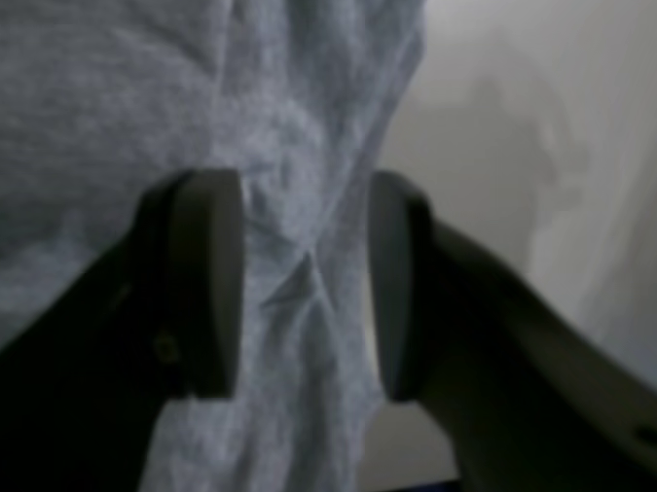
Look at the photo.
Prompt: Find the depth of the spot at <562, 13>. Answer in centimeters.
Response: Its depth is about 26.2 centimeters.

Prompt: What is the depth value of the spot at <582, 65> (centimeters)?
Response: The camera is 27.8 centimeters from the spot at <582, 65>.

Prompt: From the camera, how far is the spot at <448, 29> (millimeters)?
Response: I'd say 222 millimeters.

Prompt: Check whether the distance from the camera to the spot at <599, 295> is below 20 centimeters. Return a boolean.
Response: False

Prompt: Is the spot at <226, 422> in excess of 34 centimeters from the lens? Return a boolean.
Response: False

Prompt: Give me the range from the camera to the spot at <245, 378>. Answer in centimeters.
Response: Around 19.6 centimeters.

